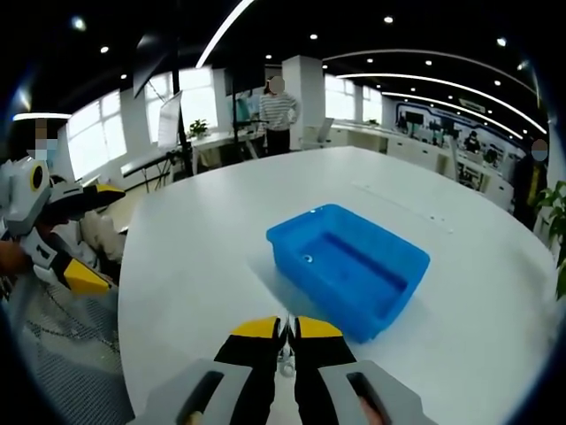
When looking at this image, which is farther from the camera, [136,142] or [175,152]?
[136,142]

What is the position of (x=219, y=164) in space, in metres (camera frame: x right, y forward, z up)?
(-1.008, 2.653, 0.960)

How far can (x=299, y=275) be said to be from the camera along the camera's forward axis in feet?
0.65

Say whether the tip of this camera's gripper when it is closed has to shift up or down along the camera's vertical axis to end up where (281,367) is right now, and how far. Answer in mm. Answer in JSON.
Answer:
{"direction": "down", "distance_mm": 67}

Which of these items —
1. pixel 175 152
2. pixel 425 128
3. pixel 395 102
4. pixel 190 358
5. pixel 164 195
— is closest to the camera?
pixel 190 358

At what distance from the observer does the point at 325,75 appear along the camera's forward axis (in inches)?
153.86

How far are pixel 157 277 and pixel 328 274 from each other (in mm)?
246

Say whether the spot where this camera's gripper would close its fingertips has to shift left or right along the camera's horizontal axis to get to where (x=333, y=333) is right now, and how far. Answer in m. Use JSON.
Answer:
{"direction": "right", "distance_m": 0.019}

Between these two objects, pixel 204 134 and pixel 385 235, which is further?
pixel 204 134

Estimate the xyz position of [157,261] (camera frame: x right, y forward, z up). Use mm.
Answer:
(-210, 254, -58)

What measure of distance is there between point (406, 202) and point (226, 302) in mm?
450

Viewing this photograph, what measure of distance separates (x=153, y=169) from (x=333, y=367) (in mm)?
4549

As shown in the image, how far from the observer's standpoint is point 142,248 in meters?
0.28

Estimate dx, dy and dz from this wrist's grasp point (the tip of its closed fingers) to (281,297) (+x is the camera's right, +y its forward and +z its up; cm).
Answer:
(-0.8, 8.1, -2.0)

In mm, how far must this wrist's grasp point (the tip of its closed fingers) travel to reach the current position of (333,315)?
72

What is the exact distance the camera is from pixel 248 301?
0.660 ft

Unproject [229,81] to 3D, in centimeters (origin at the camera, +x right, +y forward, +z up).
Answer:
(-55.0, 137.8, 143.8)

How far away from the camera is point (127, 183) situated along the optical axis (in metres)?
3.11

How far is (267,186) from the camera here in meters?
0.49

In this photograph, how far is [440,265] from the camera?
0.718 ft

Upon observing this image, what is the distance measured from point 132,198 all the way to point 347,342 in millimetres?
4148

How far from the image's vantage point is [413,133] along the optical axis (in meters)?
3.69

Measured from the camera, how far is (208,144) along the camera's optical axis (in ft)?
5.83

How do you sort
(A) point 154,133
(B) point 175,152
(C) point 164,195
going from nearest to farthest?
1. (C) point 164,195
2. (B) point 175,152
3. (A) point 154,133

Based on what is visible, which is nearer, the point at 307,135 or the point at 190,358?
the point at 190,358

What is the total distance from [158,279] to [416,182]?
0.75 m

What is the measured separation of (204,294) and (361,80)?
6.68 m
